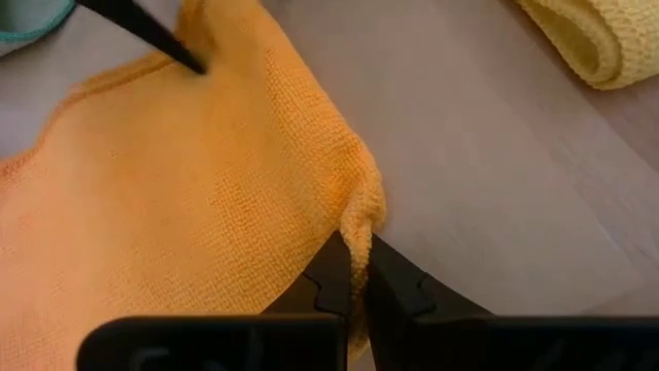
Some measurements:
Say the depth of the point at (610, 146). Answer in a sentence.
Along the camera's viewing axis, the point at (610, 146) is 0.098 m out.

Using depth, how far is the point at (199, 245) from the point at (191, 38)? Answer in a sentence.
The vector from the point at (199, 245) to the point at (191, 38) has a length of 0.087 m.

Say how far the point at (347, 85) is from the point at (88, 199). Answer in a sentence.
The actual distance between the point at (347, 85) and the point at (88, 199) is close to 0.124 m.

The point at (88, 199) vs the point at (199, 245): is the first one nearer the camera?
No

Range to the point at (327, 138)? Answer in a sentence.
The z-distance from the camera to the point at (327, 138) is 0.115 m.

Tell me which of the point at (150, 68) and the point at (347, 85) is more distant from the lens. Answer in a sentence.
Ranking the point at (150, 68) and the point at (347, 85) by depth, the farther comes out as the point at (150, 68).

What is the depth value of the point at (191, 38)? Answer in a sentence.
The distance between the lens and the point at (191, 38) is 0.141 m.

